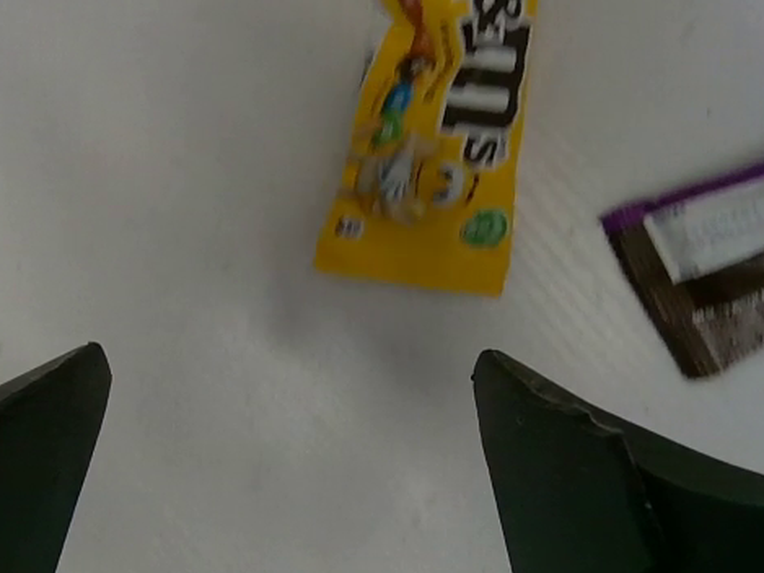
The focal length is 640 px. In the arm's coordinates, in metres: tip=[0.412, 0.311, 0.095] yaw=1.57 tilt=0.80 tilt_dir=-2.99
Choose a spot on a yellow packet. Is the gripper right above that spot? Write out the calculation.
Yellow packet: at (419, 217)
Spot straight below the gripper: (332, 318)
Error right in the picture ≈ 0.029 m
Error up in the picture ≈ 0.035 m
Picture right, in the arm's axes = (cos(yaw), sin(yaw)) = (cos(1.57), sin(1.57)) = (0.001, 1.000)
Picture up, in the arm's axes = (-sin(yaw), cos(yaw)) = (-1.000, 0.001)
Move = error right × picture right + error up × picture up = 0.029 × (0.001, 1.000) + 0.035 × (-1.000, 0.001) = (-0.035, 0.029) m
Goal = tip + move = (0.412, 0.311) + (-0.035, 0.029) = (0.377, 0.340) m
Length of the move = √((-0.035)² + 0.029²) = 0.045 m
Lined up (within 0.02 m)? 0.045 ≥ 0.02, so no
